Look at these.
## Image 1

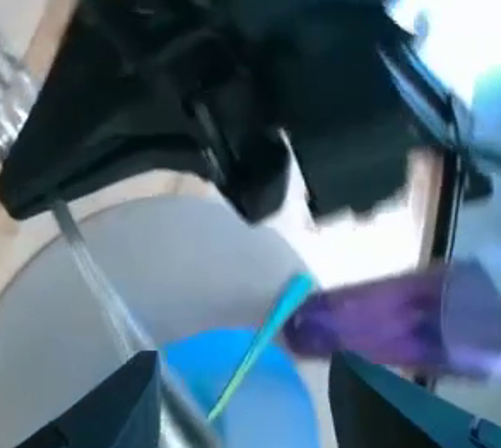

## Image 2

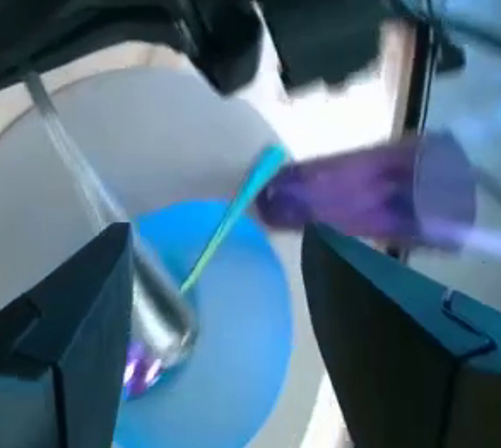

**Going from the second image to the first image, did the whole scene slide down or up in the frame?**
down

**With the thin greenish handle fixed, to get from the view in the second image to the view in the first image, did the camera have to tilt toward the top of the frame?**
yes

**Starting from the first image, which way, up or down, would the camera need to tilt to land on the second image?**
down

